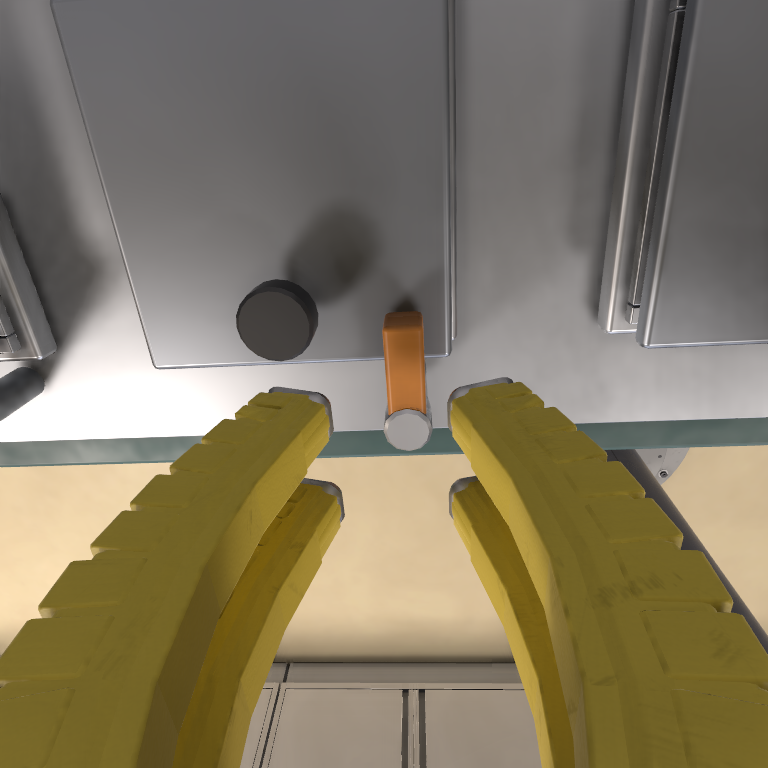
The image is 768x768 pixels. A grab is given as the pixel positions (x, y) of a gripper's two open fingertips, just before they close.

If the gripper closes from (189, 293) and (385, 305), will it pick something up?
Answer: Yes

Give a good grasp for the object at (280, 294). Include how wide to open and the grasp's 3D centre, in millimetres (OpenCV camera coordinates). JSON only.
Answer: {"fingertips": [[230, 267], [340, 347]], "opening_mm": 48, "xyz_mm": [-35, -27, 184]}

